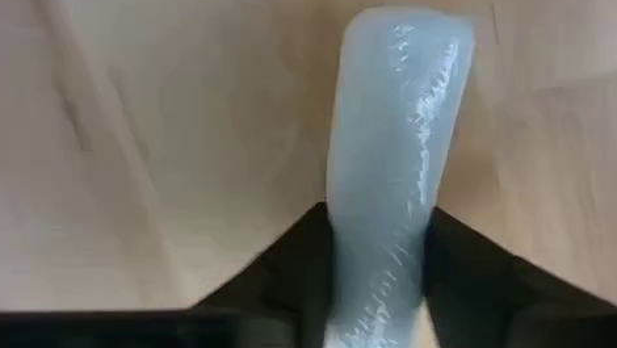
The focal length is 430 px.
- Need depth of the white cylinder @ (391, 168) from the camera.
- Approximately 8.9cm.
- Tell me if point (54, 0) is nearer to the camera than 20cm. Yes or no?
- Yes.
- Guess how far point (390, 198) is from the lens.
- 9.0cm from the camera.
- Depth to point (66, 8), please.
- Maybe 10.6cm.
- Can you tell if point (302, 138) is more than 20cm away from the camera? Yes or no?
- No.
- please estimate depth for point (233, 38)
- That's 10.8cm.
- At what distance from the camera does point (233, 267) appear?
- It's 12.4cm away.
